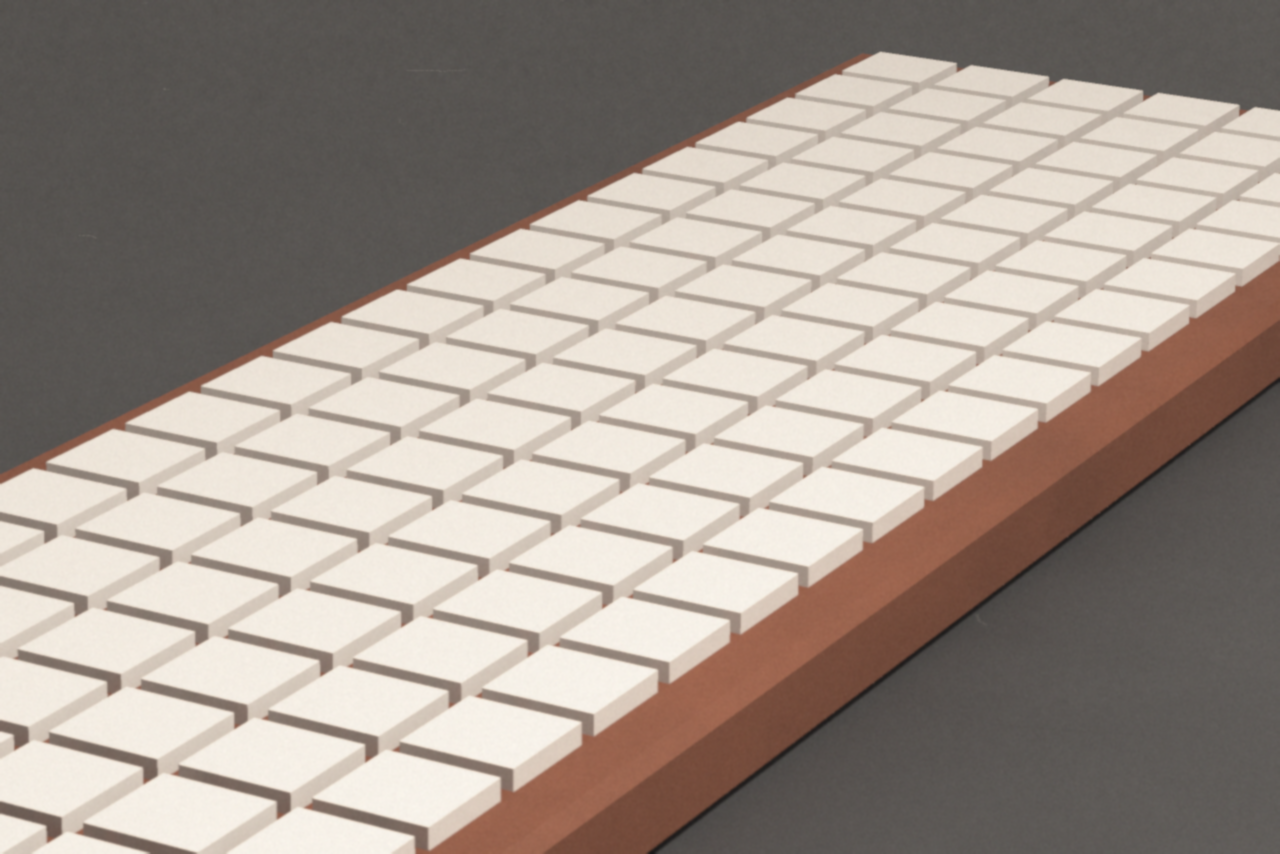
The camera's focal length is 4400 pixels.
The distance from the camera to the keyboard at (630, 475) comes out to 61.7 centimetres.
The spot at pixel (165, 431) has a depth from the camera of 63.2 centimetres.
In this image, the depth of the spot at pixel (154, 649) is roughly 55.5 centimetres.
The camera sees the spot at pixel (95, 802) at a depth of 51.4 centimetres.
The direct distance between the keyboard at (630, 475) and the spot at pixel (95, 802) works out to 12.7 centimetres.
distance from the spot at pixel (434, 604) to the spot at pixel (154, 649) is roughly 4.0 centimetres
